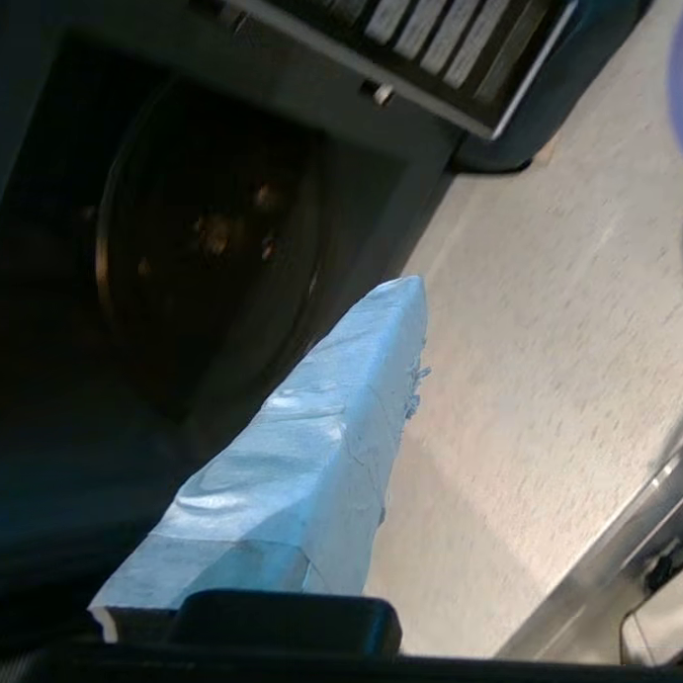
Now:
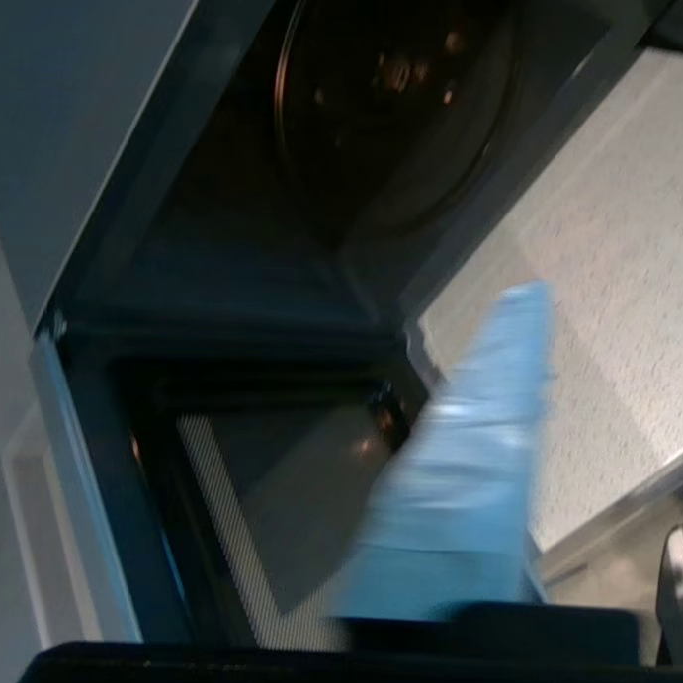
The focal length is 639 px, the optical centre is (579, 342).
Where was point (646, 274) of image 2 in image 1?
[495, 397]
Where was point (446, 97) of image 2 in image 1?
[265, 253]
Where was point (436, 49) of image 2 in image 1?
[248, 207]
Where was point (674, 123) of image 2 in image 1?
[494, 242]
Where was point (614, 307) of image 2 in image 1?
[470, 436]
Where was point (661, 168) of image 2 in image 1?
[490, 289]
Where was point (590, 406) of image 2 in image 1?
[466, 543]
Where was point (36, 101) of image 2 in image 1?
out of view
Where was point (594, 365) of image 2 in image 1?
[462, 499]
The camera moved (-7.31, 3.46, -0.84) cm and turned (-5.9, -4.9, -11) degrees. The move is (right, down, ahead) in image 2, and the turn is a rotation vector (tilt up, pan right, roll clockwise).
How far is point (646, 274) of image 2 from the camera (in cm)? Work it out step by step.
In image 1: (495, 397)
Lens distortion: small
Without the rotation = (495, 397) rotated by (5.9, 4.9, 11) degrees = (547, 320)
Shift in x = 547 − 646 = -99 px
Pixels from centre = 547 − 579 = -32 px
Depth = (focal length × move right − pixels from centre × move ahead) / shift = (639 × (-7.31) − (-32) × (-0.84)) / (-99) = (-4671.09 − 26.88) / (-99) = -4697.97 / (-99) = 47.5 cm
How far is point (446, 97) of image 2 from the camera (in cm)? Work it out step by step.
In image 1: (265, 253)
Lens distortion: small
Without the rotation = (265, 253) rotated by (5.9, 4.9, 11) degrees = (352, 137)
Shift in x = 352 − 446 = -94 px
Pixels from centre = 352 − 579 = -227 px
Depth = (focal length × move right − pixels from centre × move ahead) / shift = (639 × (-7.31) − (-227) × (-0.84)) / (-94) = (-4671.09 − 190.68) / (-94) = -4861.77 / (-94) = 51.7 cm
